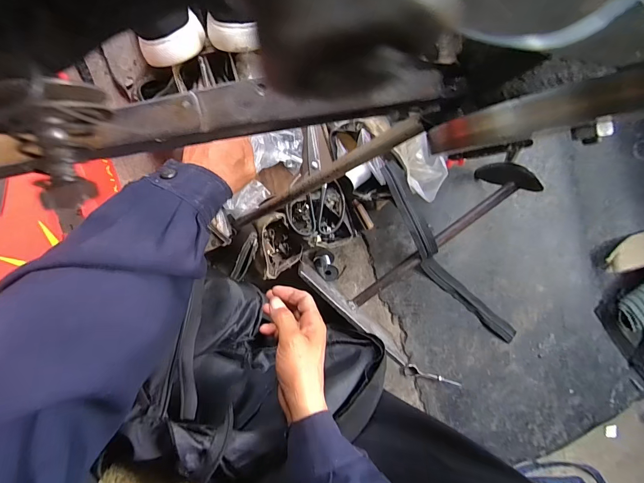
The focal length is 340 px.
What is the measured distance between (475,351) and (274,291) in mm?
464

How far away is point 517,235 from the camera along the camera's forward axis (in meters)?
0.660

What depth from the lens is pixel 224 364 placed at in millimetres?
586

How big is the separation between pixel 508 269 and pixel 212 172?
577 millimetres

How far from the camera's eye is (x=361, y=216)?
0.615 metres

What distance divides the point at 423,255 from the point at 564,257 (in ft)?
1.046

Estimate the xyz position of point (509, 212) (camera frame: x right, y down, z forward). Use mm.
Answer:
(353, -57, 648)

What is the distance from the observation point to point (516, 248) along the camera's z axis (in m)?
0.665

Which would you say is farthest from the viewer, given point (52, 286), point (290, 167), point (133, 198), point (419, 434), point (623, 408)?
point (623, 408)

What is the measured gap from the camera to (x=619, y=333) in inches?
25.96

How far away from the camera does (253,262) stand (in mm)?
550

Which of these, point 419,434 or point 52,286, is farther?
point 419,434

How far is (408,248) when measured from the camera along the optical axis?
65.2 centimetres

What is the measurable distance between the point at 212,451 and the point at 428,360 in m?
0.458

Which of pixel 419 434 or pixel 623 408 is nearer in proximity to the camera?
pixel 419 434

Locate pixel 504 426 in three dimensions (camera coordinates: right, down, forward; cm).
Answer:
(35.8, 36.1, 69.0)

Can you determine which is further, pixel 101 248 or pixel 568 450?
pixel 568 450

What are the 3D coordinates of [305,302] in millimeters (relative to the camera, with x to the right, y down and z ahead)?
(-21, 75, 427)

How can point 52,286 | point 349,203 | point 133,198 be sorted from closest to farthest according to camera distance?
point 52,286 < point 133,198 < point 349,203

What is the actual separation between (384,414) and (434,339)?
0.738ft

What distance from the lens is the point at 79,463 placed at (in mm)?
268

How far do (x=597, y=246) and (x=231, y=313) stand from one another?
681 millimetres

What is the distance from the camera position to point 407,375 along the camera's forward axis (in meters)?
0.681
